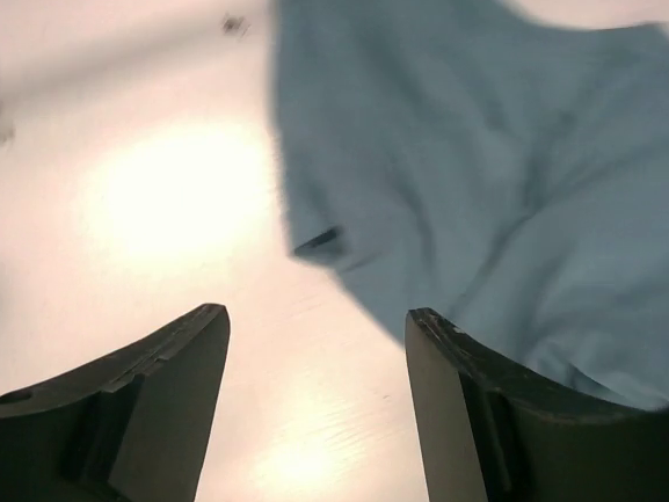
> What is the distance between the camera and pixel (x=332, y=466)? A rough figure will do.
36 cm
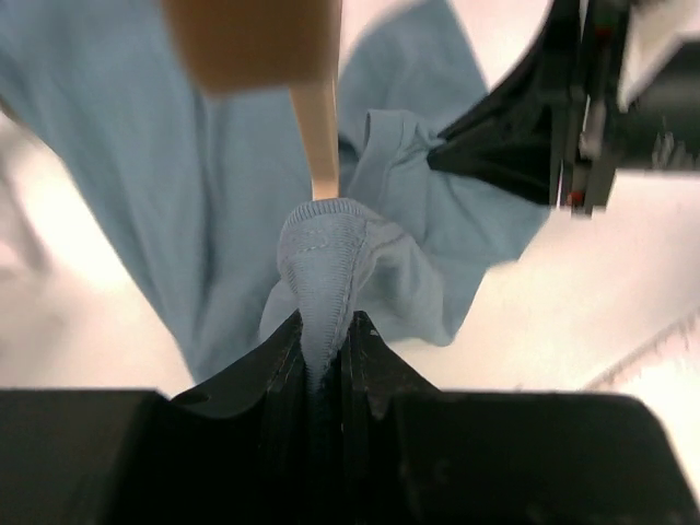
> What is the distance between the camera and pixel (x=616, y=117)? A rough figure will do.
17 cm
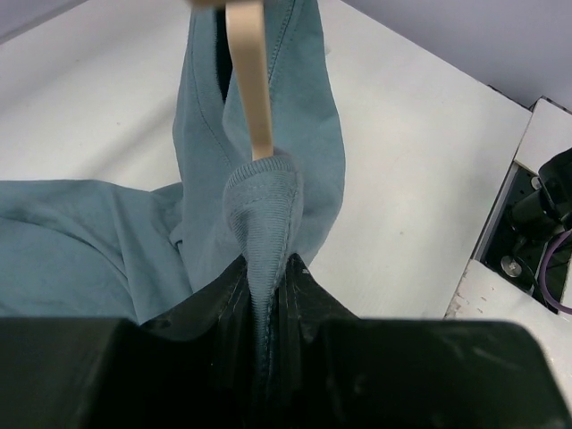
> What is the distance between the camera and pixel (x=431, y=164)? A rough figure will do.
52 cm
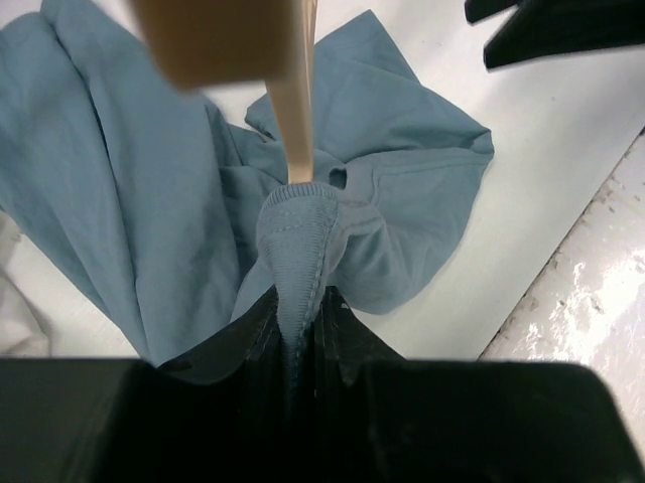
> What is the distance between the camera and pixel (x=619, y=334)? A rough figure will do.
38 cm
